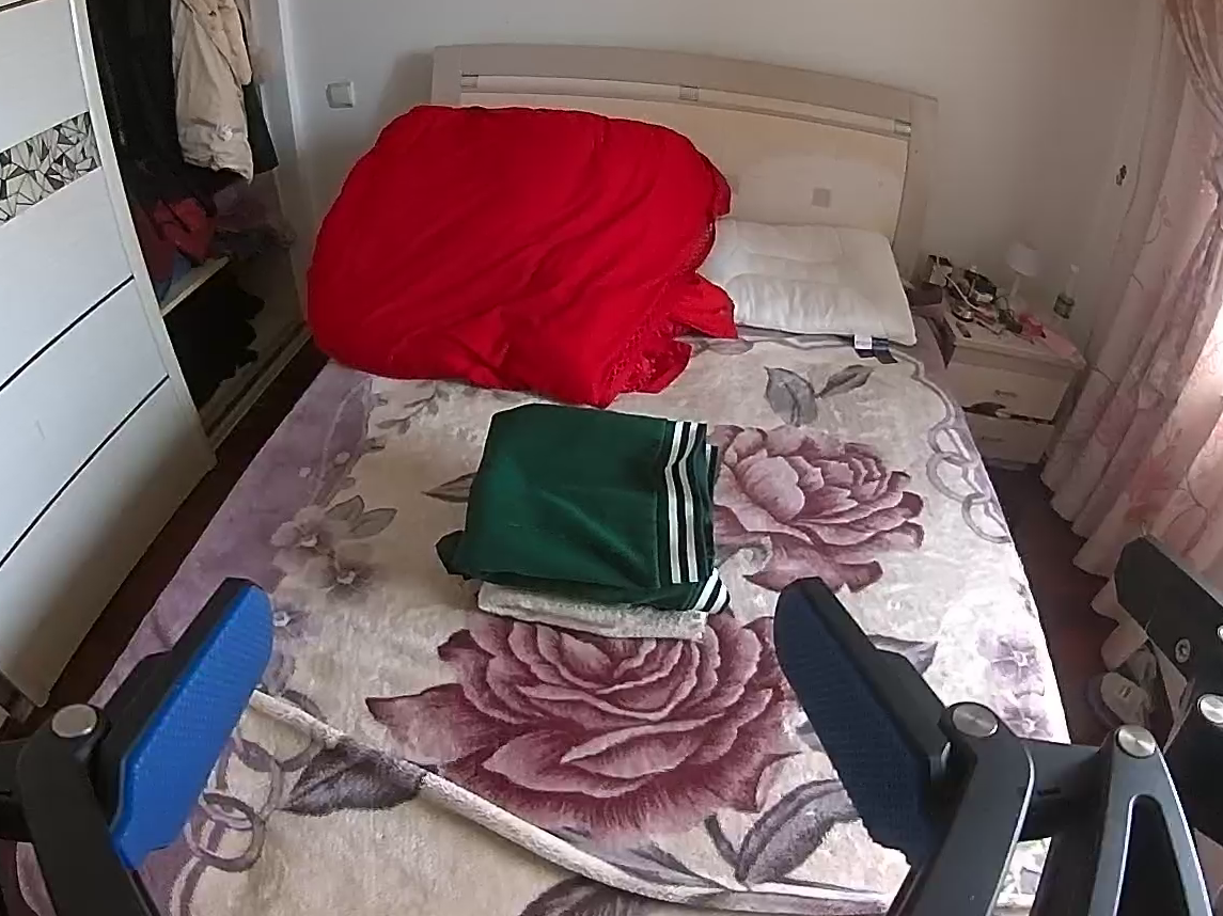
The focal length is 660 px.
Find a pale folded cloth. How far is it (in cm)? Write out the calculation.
Position in the image: (589, 614)
Opposite edges: (477, 600), (702, 630)
Apparent span = √((702 − 477)² + (630 − 600)²) = 227 px
Physical span ≈ 36.6 cm
Distance = focal length × physical span / apparent span = 660 × 36.6 / 227 = 106.4 cm
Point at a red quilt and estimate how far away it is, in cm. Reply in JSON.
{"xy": [514, 258], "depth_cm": 152.7}
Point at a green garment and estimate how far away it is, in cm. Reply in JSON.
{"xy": [589, 504], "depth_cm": 97.8}
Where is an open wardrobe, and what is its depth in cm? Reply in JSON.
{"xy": [160, 24], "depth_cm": 165.3}
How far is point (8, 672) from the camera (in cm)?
122.1
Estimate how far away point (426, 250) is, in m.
1.584
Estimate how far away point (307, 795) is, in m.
0.773
